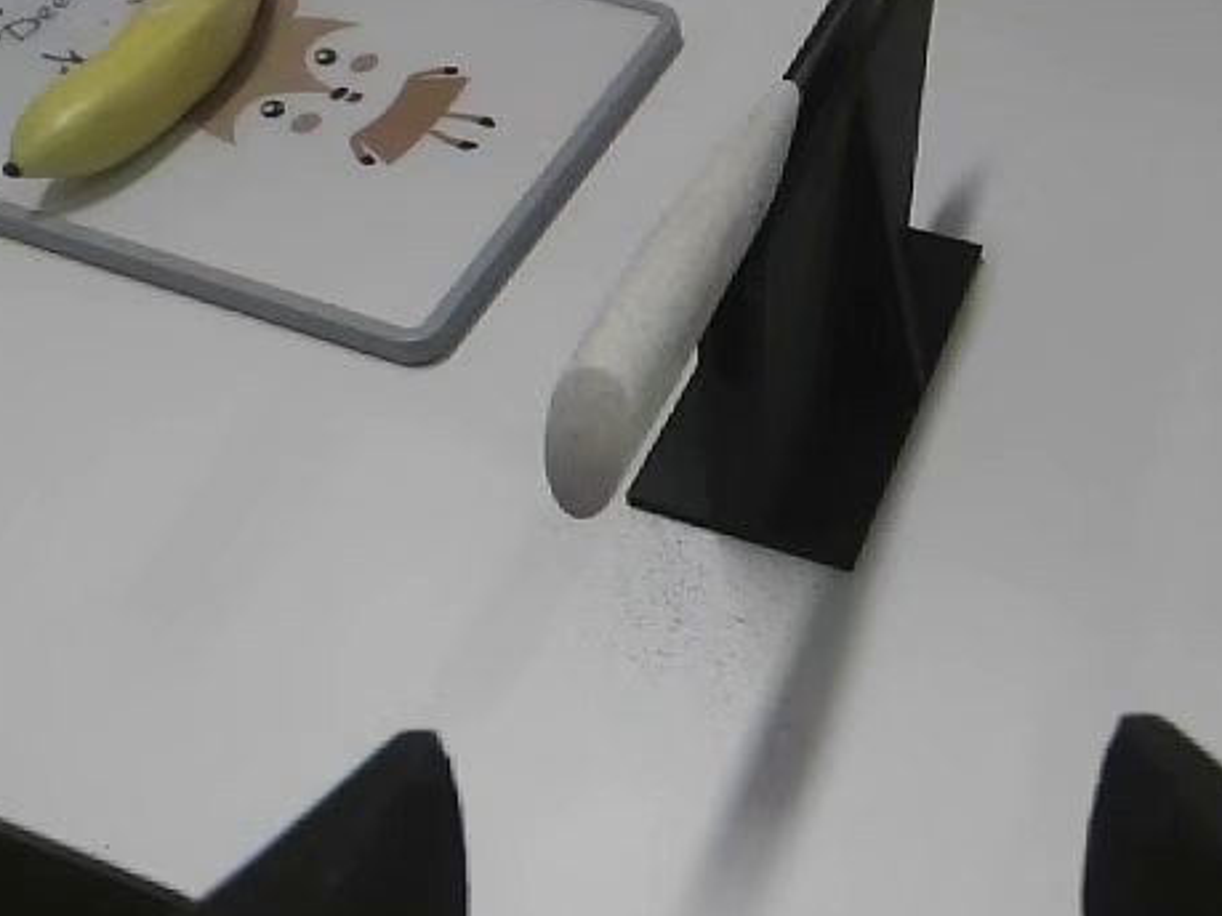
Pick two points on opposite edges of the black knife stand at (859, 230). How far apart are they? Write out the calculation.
Actual span ≈ 16.9 cm
Opposite edges: (743, 537), (925, 57)
Span in the image = √((925 − 743)² + (537 − 57)²) = 513 px
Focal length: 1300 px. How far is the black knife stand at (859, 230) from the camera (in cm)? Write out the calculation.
Depth = focal length × actual span / span in the image = 1300 × 16.9 / 513 = 42.8 cm
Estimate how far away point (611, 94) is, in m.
0.54
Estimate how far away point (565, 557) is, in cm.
41.1
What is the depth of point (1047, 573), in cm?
40.7
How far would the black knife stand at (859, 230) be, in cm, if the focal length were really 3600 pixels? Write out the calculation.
Depth = focal length × actual span / span in the image = 3600 × 16.9 / 513 = 118.6 cm
